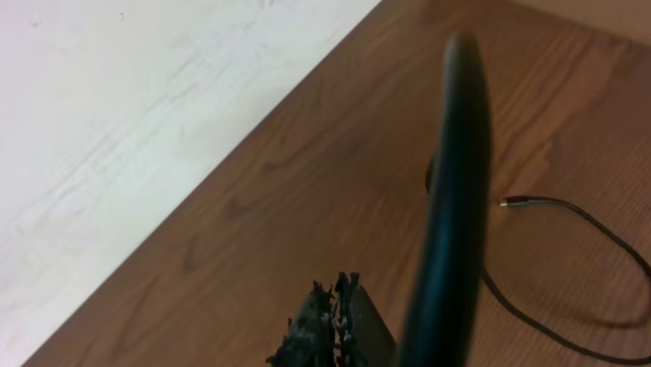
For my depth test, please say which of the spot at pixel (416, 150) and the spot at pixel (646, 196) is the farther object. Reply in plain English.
The spot at pixel (416, 150) is further away.
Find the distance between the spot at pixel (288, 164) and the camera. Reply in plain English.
The camera is 56.0 cm from the spot at pixel (288, 164).
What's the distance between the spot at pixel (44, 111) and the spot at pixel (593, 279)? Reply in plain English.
The distance is about 56.4 cm.
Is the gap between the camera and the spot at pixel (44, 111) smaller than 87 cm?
Yes.
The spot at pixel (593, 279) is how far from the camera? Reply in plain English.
Its depth is about 37.4 cm.
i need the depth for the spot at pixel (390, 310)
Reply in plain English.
42.5 cm.
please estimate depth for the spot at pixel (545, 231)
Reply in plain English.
The camera is 40.7 cm from the spot at pixel (545, 231).
